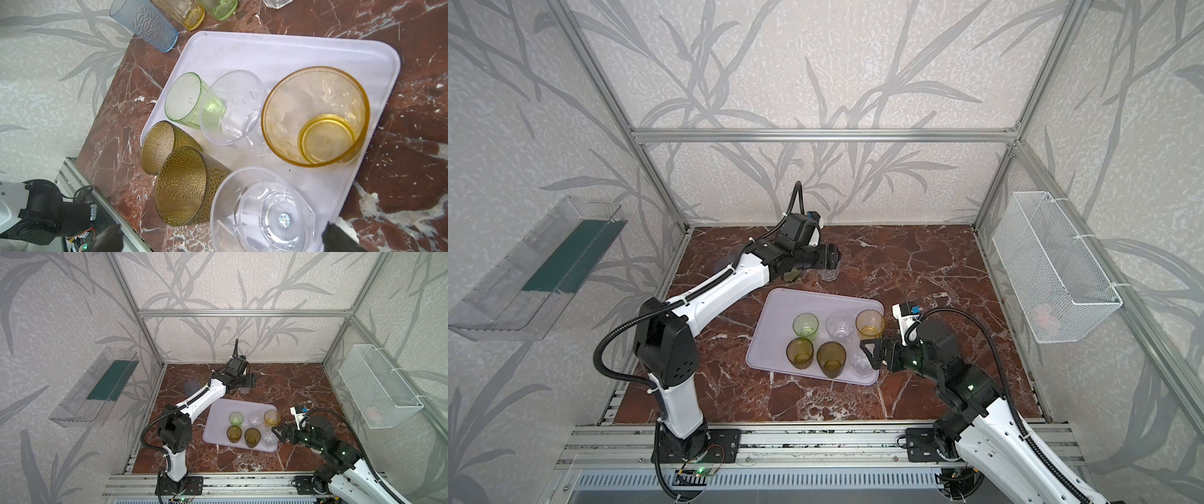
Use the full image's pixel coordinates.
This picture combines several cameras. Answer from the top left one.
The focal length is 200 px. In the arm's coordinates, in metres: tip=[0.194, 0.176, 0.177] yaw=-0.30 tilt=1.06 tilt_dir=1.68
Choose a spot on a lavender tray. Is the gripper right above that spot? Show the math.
Lavender tray: at (283, 46)
Spot straight below the gripper: (309, 230)
Error right in the picture ≈ 0.003 m
Error up in the picture ≈ 0.241 m
Picture right, in the arm's axes = (cos(yaw), sin(yaw)) = (cos(-0.30), sin(-0.30)) = (0.955, -0.296)
Picture up, in the arm's axes = (-sin(yaw), cos(yaw)) = (0.296, 0.955)
Move = error right × picture right + error up × picture up = 0.003 × (0.955, -0.296) + 0.241 × (0.296, 0.955) = (0.074, 0.229) m
Goal = tip + move = (0.194, 0.176) + (0.074, 0.229) = (0.268, 0.405) m
Length of the move = √(0.074² + 0.229²) = 0.241 m
Lined up (within 0.02 m)? 0.241 ≥ 0.02, so no
